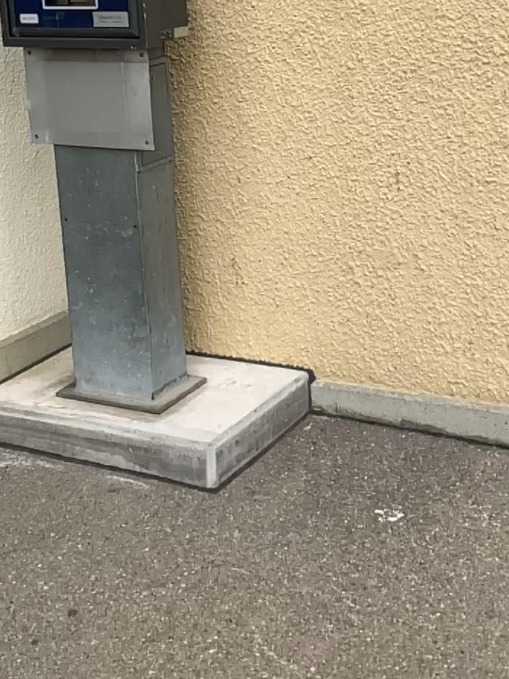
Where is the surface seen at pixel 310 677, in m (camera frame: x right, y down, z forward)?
(0.11, 0.64, 2.45)

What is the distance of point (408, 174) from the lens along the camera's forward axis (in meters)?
3.19

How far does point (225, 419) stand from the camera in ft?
10.7

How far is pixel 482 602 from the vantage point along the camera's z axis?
2.66 metres

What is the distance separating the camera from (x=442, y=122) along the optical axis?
310cm

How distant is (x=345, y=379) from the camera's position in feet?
11.5

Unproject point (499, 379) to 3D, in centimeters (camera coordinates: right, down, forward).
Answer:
(65, 10, 327)

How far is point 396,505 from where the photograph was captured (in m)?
3.06

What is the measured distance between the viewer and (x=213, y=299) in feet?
11.9

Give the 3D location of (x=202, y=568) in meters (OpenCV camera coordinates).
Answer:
(-0.12, 0.51, 2.81)

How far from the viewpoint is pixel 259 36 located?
3.26 metres

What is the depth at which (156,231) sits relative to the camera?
11.4ft
